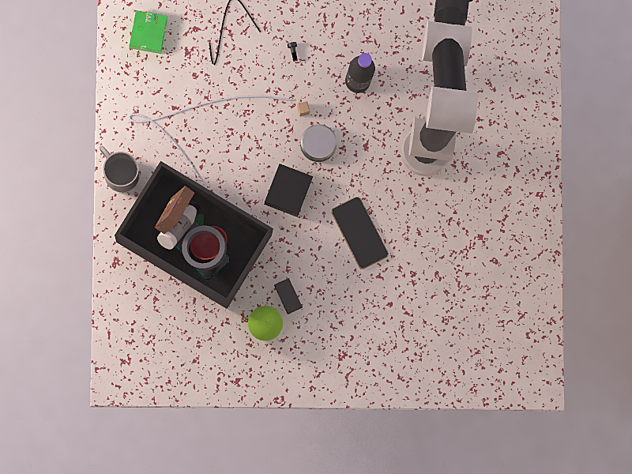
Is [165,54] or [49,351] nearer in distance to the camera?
[165,54]

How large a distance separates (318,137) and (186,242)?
408mm

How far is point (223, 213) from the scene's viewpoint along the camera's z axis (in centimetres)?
530.5

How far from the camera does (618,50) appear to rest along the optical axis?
6116mm

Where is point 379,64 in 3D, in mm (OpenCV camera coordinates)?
(150, -407, 5378)

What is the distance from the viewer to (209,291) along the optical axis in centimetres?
516.1

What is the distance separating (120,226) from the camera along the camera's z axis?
5.171 meters

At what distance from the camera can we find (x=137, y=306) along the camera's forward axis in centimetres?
526.8

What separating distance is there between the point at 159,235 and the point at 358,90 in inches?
23.12

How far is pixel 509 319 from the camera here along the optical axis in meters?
5.310

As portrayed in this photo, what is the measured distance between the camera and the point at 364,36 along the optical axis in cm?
538.6

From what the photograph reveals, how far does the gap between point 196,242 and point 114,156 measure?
274mm

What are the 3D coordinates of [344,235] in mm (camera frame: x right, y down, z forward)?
(65, -5, 5309)

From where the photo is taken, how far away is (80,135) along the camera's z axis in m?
6.005

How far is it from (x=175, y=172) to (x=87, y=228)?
0.835 metres

